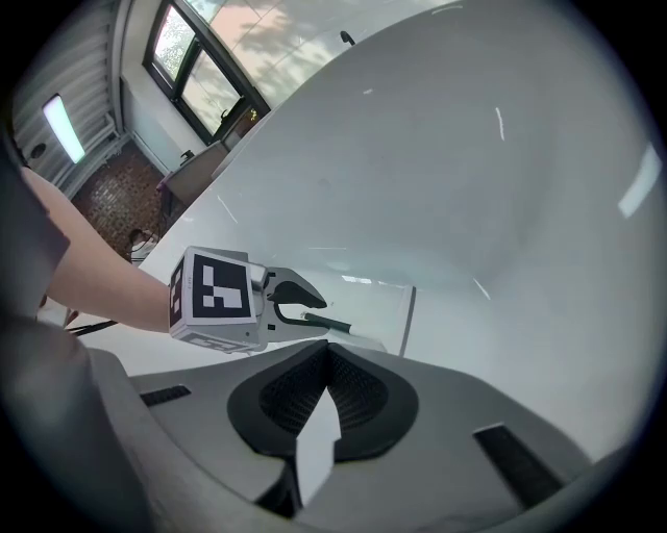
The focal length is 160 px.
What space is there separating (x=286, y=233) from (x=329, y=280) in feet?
0.67

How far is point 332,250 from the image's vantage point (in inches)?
16.93

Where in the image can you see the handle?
(339, 326)

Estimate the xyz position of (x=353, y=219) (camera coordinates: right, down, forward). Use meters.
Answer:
(0.047, -0.101, 0.344)

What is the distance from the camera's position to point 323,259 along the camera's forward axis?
0.47m

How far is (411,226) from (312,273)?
323 mm

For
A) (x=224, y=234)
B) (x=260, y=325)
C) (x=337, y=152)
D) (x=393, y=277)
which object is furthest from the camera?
(x=224, y=234)

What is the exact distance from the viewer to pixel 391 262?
357 millimetres

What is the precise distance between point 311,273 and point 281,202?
233mm

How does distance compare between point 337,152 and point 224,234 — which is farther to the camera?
point 224,234

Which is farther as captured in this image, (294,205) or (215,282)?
(294,205)

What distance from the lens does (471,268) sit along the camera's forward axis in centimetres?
25.9

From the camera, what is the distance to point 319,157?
0.28 metres

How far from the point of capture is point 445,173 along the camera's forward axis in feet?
0.65

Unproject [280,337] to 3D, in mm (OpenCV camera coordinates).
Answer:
(-61, 86, 169)

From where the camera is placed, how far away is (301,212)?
404 millimetres

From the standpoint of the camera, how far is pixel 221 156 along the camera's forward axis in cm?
70.7

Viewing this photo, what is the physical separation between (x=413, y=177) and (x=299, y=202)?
0.888 feet
